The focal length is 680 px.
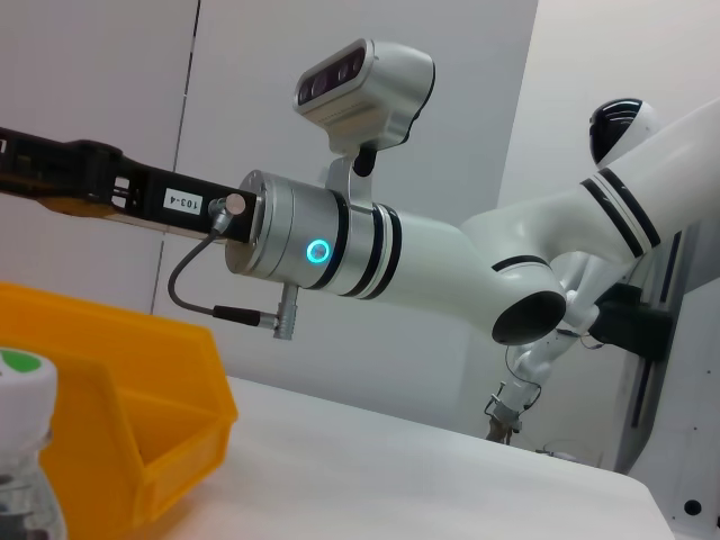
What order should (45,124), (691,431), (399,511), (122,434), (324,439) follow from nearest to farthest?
(122,434), (399,511), (324,439), (45,124), (691,431)

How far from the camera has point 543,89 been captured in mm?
2402

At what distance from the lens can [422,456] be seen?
2.237 ft

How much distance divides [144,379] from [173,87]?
0.44 metres

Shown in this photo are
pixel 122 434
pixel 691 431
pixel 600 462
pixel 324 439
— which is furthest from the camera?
pixel 600 462

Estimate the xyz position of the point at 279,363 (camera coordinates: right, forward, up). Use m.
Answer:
(-0.092, 0.855, -0.113)

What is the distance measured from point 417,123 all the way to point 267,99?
0.611 ft

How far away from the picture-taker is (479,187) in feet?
2.65

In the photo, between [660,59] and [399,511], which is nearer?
[399,511]

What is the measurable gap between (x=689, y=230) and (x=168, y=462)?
1792 mm

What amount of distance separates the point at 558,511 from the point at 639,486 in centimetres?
15.7

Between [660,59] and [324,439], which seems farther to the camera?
[660,59]

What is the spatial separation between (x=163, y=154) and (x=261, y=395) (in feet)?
1.04

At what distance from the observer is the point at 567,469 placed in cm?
72.6

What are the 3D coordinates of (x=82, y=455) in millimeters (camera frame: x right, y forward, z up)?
(-155, 397, -104)

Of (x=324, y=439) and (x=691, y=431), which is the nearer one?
(x=324, y=439)

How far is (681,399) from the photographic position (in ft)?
6.14

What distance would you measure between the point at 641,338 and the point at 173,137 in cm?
151.5

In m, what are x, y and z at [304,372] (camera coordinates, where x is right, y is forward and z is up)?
(-0.061, 0.852, -0.124)

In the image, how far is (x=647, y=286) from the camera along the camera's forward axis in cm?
196.7

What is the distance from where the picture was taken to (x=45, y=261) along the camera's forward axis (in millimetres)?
801

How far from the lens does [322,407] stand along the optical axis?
77.8cm

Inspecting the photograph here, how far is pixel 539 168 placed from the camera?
2.42 meters
